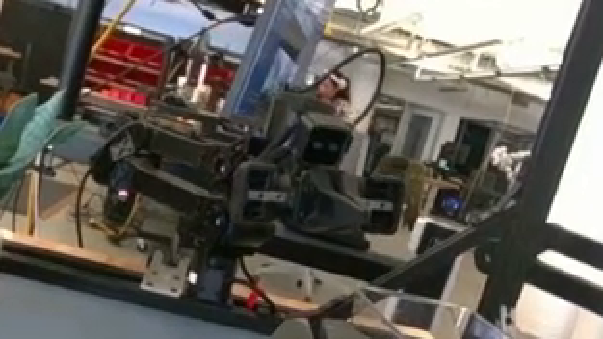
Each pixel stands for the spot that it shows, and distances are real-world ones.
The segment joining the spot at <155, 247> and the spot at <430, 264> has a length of 37.6 centimeters.
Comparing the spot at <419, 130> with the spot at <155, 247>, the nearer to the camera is the spot at <155, 247>.
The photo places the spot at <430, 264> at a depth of 77.1 centimeters.
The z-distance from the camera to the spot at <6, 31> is 449.9 centimeters.
